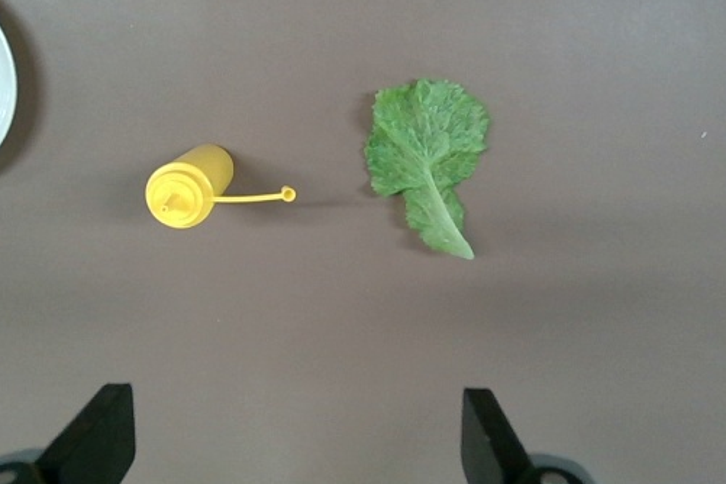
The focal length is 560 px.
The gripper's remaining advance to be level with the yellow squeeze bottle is 22.8 cm.
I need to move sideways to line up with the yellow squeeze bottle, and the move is 9.3 cm to the left.
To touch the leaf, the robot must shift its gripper 9.2 cm to the right, 6.4 cm up and 36.1 cm forward.
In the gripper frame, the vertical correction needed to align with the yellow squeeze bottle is 4.0 cm up.
